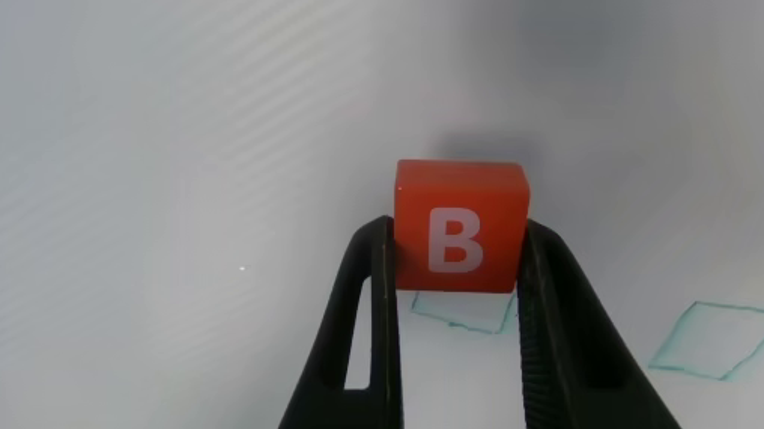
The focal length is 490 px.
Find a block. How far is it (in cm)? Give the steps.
Pixel: (460, 197)
Edges: (395, 224), (524, 229)
Apparent size = √((524 - 395)² + (229 - 224)²) = 129 px
Real size ≈ 3.1 cm
Depth = focal length · real size / apparent size = 490 · 3.1 / 129 = 11.8 cm
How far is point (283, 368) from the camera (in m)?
0.22
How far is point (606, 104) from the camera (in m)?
0.15
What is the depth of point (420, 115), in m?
0.15
